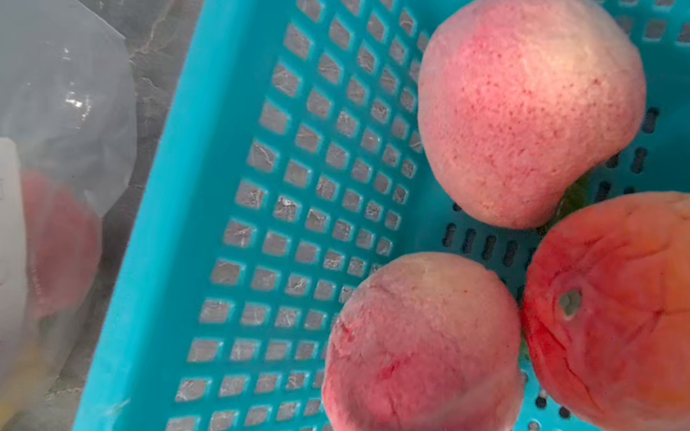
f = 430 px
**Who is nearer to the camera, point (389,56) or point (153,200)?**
point (153,200)

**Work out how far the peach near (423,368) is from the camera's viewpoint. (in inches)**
4

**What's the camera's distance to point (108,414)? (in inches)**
4

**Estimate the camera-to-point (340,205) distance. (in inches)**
6

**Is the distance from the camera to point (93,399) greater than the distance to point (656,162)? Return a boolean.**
false

